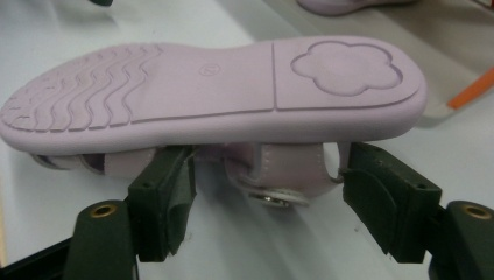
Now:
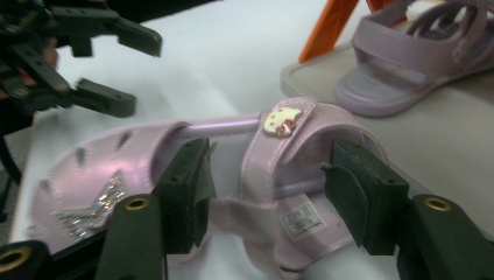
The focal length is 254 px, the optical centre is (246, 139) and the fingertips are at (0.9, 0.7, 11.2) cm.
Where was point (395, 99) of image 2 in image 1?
[339, 1]
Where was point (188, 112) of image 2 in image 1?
out of view
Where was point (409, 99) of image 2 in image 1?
[348, 5]
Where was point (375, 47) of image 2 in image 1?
out of view
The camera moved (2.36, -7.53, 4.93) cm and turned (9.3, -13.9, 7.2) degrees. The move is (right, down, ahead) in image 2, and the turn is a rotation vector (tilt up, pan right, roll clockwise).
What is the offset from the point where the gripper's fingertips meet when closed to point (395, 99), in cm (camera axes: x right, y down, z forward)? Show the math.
Match in image 1: (339, 1)
Lens distortion: small
Without the rotation = (339, 1) rotated by (-9.3, 13.9, -7.2) degrees = (389, 24)
Disparity in y = 24 − 99 = -75 px
Pixels from centre = 24 − 139 = -115 px
Depth = (focal length × move down − pixels from centre × move ahead) ÷ disparity = (254 × (-7.53) − (-115) × 4.93) ÷ (-75) = (-1912.62 − (-566.95)) ÷ (-75) = -1345.67 ÷ (-75) = 17.9 cm
Right of the camera = (x − centre x) × depth ÷ focal length = (395 − 246) × 17.9 ÷ 254 = 10.5 cm
Down from the camera = (y − centre y) × depth ÷ focal length = (99 − 139) × 17.9 ÷ 254 = -2.8 cm
Offset = (right, down, depth) − fingertips = (10.5, -2.8, 17.9) − (0.9, 0.7, 11.2) = (9.6, -3.5, 6.7) cm
Would the fingertips close on that exact spot? no
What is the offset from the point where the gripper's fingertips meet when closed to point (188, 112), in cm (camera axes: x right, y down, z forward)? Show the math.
Match in image 1: out of view, so can't triangulate
Estimated depth ≈ 24.4 cm
Right of the camera = (x − centre x) × depth ÷ focal length = (188 − 246) × 24.4 ÷ 254 = -5.6 cm
Down from the camera = (y − centre y) × depth ÷ focal length = (112 − 139) × 24.4 ÷ 254 = -2.6 cm
Offset = (right, down, depth) − fingertips = (-5.6, -2.6, 24.4) − (0.9, 0.7, 11.2) = (-6.5, -3.3, 13.2) cm
Would the fingertips close on that exact spot? no
